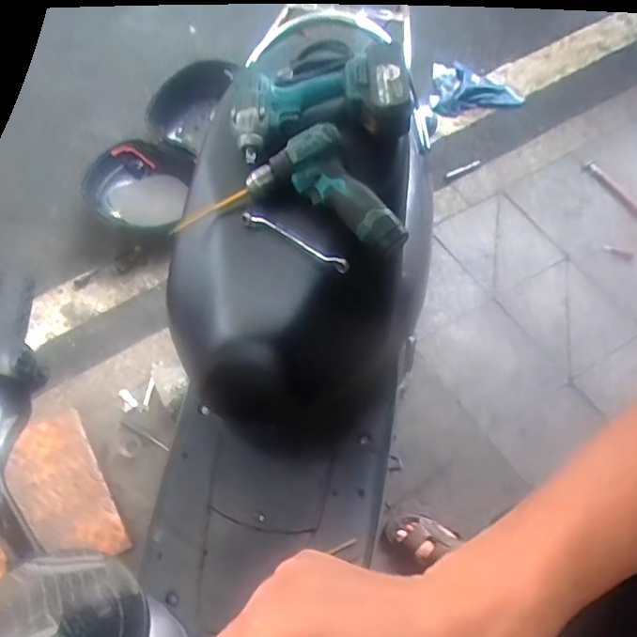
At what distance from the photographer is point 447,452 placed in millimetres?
1323

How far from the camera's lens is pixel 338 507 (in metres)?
0.999

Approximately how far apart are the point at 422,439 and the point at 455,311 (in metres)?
0.396

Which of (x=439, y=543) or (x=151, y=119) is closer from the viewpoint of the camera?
(x=439, y=543)

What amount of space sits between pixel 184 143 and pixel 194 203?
1039 mm

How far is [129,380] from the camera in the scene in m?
1.456

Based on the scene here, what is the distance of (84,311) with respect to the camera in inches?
61.45

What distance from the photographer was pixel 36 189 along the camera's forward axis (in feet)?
5.538

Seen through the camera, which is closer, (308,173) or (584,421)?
(308,173)

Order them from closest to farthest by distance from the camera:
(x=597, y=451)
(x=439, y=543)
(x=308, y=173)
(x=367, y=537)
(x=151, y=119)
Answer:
(x=597, y=451)
(x=308, y=173)
(x=367, y=537)
(x=439, y=543)
(x=151, y=119)

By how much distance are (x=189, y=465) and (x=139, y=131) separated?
3.892ft

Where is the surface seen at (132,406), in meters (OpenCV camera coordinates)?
(-0.450, 0.212, 1.383)

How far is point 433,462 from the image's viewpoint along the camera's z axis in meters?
1.305

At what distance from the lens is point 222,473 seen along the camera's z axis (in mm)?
993

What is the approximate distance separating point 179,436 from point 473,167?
53.48 inches

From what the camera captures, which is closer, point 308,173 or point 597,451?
point 597,451

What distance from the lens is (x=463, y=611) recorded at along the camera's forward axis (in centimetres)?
24.0

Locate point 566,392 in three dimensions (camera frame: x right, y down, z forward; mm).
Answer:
(647, 193, 1498)

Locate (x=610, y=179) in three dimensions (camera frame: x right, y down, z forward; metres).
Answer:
(1.026, -0.487, 2.015)

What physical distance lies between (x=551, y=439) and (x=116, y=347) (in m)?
1.163

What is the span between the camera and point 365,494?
1.008 m

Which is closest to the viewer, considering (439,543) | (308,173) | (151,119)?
(308,173)

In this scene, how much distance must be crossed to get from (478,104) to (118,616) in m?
2.097
